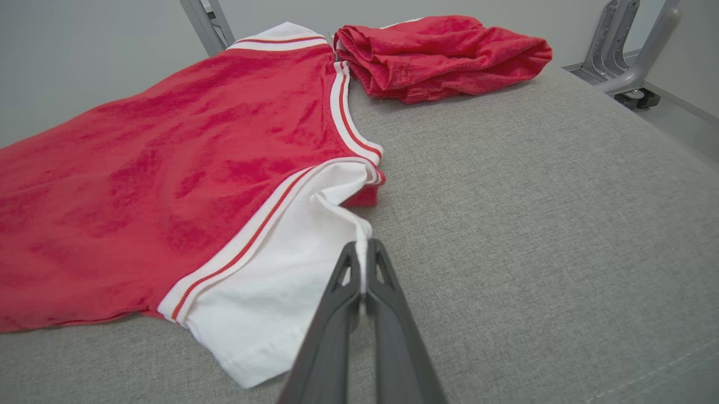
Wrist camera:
- Does the point at (614,79) appear closer to the camera than the point at (617,265) in this picture?
= No.
- the camera and the point at (272,246) more than 0.06 m apart?
= Yes.
- How much distance lies between the point at (614,79) and the point at (495,179), point to point? Answer in metres. Digits only.
= 0.856
- From the camera, how far is the point at (403,160)? Answer in metres. Digits only.
= 0.199
- Could you tell me how far apart the point at (576,95) and the point at (282,202) really are? Answer in metres. Digits only.
= 0.265
- Along the viewing direction, how far away is the point at (495,179)? Answer in metres. Digits only.
= 0.182
